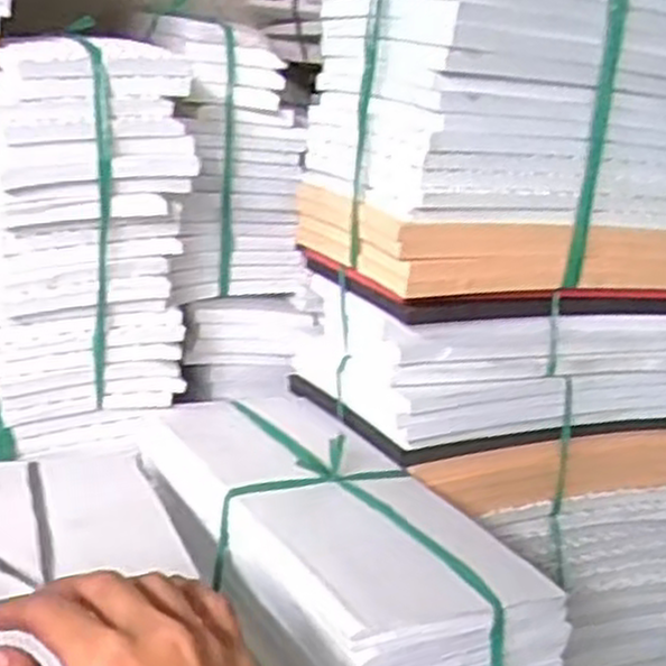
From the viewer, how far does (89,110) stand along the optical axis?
53.6 centimetres

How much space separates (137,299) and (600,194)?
1.084ft

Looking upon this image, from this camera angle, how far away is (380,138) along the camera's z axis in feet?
1.91

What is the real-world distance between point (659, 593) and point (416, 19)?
514 mm

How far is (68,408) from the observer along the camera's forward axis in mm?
591

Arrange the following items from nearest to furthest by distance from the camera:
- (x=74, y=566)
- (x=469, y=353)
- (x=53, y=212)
1. (x=74, y=566)
2. (x=53, y=212)
3. (x=469, y=353)

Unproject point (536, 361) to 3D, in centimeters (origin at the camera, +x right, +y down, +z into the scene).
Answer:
(14.5, 2.0, 63.3)

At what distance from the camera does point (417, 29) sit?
1.822 ft

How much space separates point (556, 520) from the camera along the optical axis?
67.6cm

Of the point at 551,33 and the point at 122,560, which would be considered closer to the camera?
the point at 122,560

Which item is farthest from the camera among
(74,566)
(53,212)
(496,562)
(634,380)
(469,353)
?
(634,380)

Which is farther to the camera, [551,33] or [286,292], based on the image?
[286,292]

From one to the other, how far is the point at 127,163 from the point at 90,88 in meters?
0.05

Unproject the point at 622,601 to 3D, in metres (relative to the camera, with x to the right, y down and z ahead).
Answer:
(0.259, 0.240, 0.791)

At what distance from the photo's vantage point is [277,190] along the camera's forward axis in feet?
2.26

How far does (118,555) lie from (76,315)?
0.601 ft

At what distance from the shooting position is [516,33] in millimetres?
544

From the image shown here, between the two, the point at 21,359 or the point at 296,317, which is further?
the point at 296,317

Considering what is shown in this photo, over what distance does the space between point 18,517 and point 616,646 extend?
0.59 meters

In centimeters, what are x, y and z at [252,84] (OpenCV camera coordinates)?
(-5.9, -18.3, 65.2)

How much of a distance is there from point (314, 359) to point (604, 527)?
0.27m

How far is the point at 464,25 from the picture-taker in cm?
52.5

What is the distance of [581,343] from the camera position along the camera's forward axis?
64.6 cm
